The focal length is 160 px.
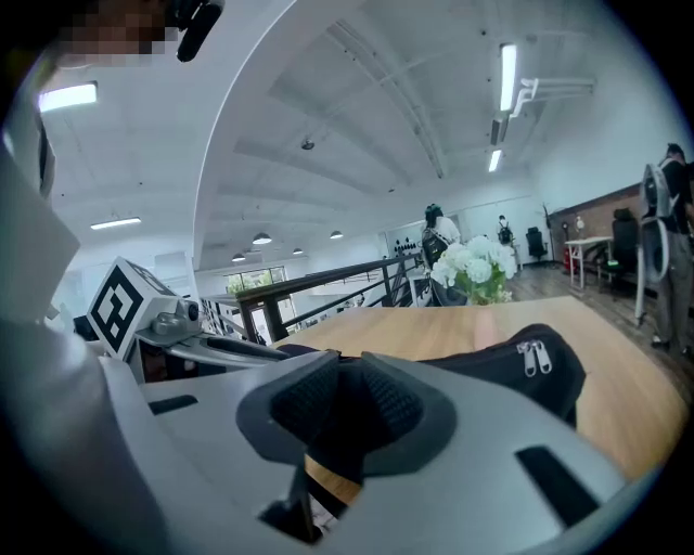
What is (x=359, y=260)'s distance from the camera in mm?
5996

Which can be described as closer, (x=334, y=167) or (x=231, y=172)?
(x=231, y=172)

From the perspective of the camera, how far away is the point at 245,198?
3771 millimetres

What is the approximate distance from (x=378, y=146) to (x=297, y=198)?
2764 mm

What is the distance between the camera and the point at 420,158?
365.4 centimetres

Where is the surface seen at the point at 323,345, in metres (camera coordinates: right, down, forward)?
(-0.097, 0.275, 0.593)

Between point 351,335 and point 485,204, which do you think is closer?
point 351,335

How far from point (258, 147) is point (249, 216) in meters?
2.523

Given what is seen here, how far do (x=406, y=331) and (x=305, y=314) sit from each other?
66.9cm

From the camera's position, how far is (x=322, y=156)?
3.251 metres

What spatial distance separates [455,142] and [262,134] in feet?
13.773

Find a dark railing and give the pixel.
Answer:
(313,286)

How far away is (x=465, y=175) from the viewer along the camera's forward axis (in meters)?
4.083

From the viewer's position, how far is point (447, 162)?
148.30 inches

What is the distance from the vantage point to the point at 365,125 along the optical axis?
2.449m

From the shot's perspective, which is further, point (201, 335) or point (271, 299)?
point (271, 299)

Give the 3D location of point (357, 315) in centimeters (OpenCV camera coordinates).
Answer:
(4.6, 23.4, 87.9)

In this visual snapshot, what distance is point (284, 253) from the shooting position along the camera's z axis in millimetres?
6310
